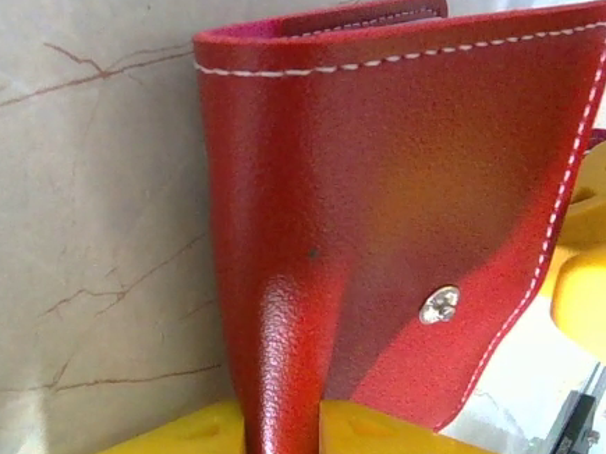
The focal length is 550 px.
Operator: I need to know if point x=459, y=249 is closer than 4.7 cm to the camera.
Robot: no
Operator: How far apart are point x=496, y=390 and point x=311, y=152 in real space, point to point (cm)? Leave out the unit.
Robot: 21.2
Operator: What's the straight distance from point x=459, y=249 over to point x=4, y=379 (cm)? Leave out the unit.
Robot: 7.0
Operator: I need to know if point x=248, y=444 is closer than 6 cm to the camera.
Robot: no
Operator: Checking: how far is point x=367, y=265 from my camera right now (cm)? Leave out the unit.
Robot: 8.1
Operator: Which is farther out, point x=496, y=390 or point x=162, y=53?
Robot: point x=496, y=390
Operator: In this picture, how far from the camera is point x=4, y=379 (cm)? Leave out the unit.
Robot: 6.3
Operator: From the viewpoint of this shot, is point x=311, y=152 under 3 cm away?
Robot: no
